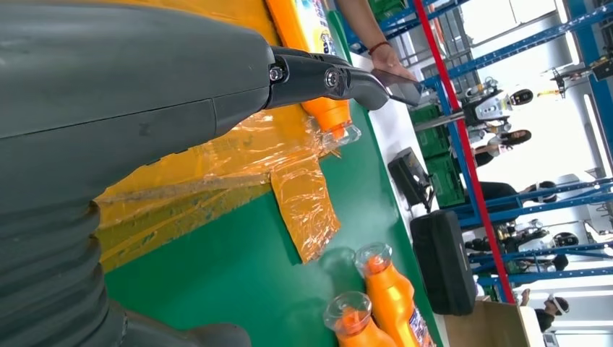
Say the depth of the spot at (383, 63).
~921 mm.

